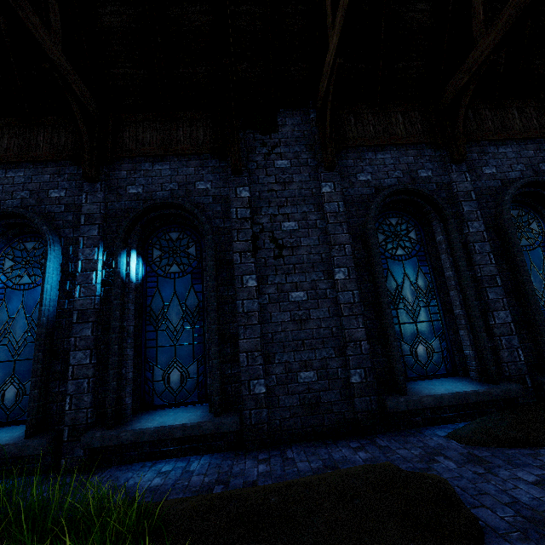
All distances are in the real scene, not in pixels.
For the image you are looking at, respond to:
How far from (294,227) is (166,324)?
3.28 meters

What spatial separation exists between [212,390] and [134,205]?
13.2 feet

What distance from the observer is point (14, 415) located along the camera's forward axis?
4.99m

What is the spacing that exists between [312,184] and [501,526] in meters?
5.65

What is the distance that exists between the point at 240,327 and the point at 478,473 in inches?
151

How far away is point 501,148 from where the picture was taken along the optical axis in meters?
6.51

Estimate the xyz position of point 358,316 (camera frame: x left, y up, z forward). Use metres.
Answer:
(-1.66, -0.85, 5.28)

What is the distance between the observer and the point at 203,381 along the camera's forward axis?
529 centimetres

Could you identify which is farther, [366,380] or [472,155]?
[472,155]

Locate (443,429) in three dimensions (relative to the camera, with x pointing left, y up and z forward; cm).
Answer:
(-296, -273, 473)

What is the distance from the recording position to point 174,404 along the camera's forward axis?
17.0 ft

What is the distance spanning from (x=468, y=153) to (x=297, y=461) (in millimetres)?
7425

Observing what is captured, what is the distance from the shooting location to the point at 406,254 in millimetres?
6152

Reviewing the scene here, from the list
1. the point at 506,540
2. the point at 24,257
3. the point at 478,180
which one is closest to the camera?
the point at 506,540

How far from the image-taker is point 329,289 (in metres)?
5.46

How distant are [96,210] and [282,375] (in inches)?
194

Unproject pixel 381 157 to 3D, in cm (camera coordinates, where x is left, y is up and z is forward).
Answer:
(-250, 266, 628)

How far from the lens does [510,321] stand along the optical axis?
541 centimetres

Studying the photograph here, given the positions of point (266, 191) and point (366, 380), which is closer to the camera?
point (366, 380)

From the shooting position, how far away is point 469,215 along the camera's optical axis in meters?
5.95

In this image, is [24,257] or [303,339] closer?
[303,339]

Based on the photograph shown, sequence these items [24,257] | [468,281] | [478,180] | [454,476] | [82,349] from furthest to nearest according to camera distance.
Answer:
[478,180] → [24,257] → [468,281] → [82,349] → [454,476]

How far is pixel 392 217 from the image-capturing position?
636cm
